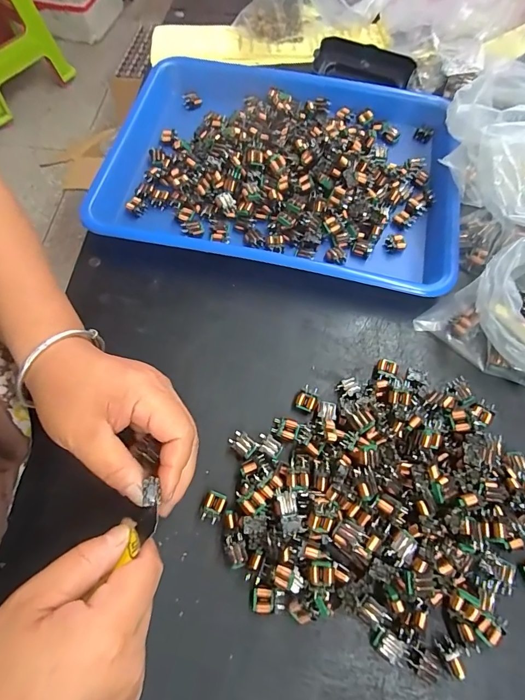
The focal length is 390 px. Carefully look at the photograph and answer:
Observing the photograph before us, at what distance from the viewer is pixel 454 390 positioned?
0.31m

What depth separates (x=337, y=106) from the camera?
0.42 metres

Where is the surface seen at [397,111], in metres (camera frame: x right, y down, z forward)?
(0.144, -0.254, 0.420)

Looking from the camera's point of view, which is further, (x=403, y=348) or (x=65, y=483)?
(x=403, y=348)

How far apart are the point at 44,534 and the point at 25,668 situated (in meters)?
0.10

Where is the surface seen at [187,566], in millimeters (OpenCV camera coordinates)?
(-51, 146, 264)

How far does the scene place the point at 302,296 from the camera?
13.87 inches

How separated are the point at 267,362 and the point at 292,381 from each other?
0.088 ft

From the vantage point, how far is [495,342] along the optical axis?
0.954 feet

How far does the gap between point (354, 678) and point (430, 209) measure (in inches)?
14.84

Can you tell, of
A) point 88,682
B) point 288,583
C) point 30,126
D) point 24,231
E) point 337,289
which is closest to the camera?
point 88,682

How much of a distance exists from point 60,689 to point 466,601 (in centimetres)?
22.1

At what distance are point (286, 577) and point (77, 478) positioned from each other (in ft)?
0.51

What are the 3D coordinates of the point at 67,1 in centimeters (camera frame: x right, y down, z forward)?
(-73.2, -130.9, 147.8)

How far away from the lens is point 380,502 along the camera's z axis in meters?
0.25

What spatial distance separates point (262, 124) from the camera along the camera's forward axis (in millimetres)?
403

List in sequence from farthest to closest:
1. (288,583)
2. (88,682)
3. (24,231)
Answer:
(24,231) → (288,583) → (88,682)

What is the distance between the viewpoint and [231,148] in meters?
0.37

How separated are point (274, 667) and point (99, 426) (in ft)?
0.60

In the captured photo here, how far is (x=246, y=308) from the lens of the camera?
34.6 cm

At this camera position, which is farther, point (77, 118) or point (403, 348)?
point (77, 118)

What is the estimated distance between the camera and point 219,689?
24.0 centimetres

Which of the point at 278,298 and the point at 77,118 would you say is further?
the point at 77,118
